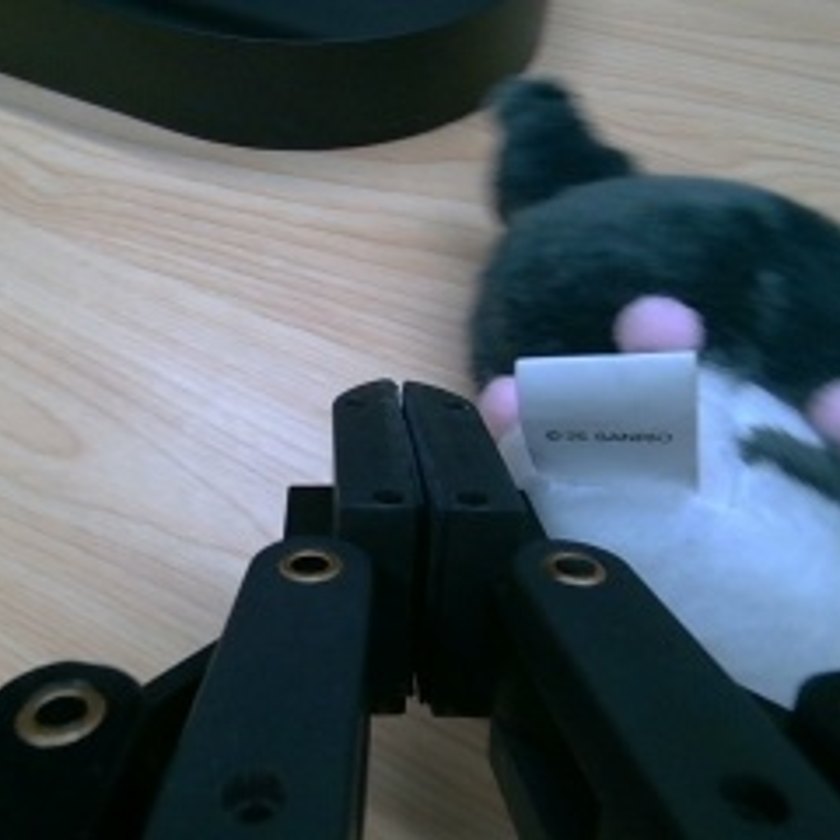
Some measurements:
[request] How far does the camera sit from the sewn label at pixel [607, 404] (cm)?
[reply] 9 centimeters
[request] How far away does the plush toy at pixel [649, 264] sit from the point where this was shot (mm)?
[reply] 124 millimeters
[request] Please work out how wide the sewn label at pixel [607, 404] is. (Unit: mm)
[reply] 15 millimeters
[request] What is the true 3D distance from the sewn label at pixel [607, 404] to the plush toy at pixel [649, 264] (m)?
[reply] 0.05 meters
